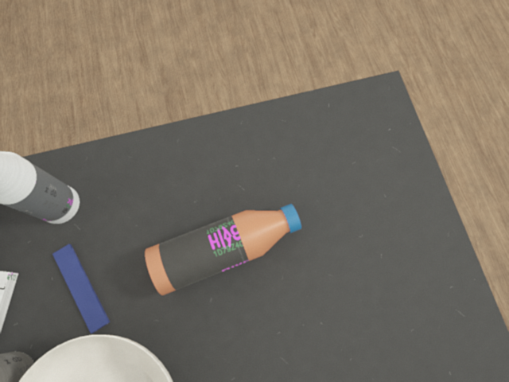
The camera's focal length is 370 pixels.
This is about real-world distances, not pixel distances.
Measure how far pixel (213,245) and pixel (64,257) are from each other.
18.3 cm
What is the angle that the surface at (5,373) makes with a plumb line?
0°
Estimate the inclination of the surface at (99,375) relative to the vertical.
90°
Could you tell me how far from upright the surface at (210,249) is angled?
81°
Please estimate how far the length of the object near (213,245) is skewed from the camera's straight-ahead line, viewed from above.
71°
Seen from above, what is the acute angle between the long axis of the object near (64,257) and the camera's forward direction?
30°
